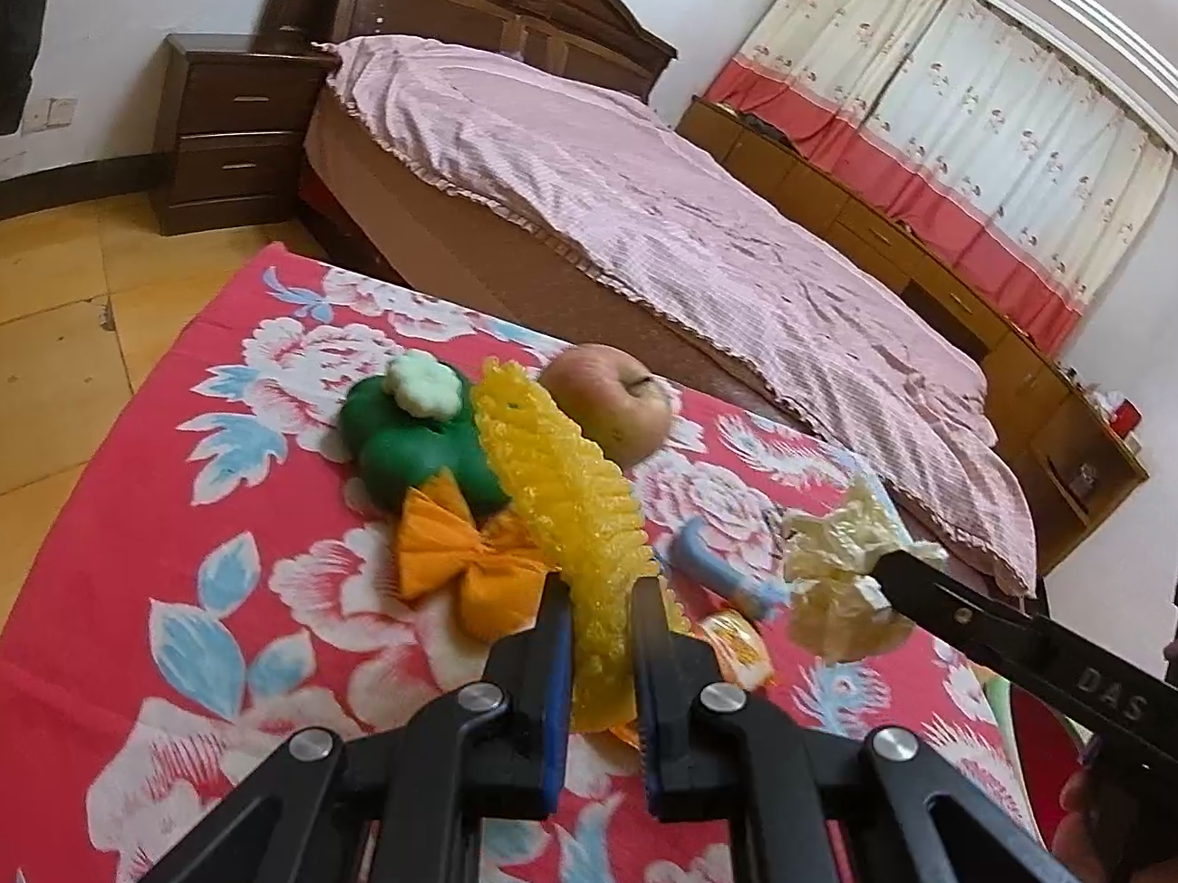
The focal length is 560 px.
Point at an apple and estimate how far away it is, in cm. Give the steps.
Pixel: (598, 386)
Opposite edges: (567, 349), (658, 447)
Apparent size = √((658 − 567)² + (447 − 349)²) = 134 px
Actual size ≈ 6.7 cm
Distance = focal length × actual size / apparent size = 560 × 6.7 / 134 = 28.0 cm
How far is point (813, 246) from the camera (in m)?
1.853
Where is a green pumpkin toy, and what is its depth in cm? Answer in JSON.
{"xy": [407, 423], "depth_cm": 23.1}
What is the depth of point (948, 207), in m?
2.569
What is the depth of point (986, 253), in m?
2.532
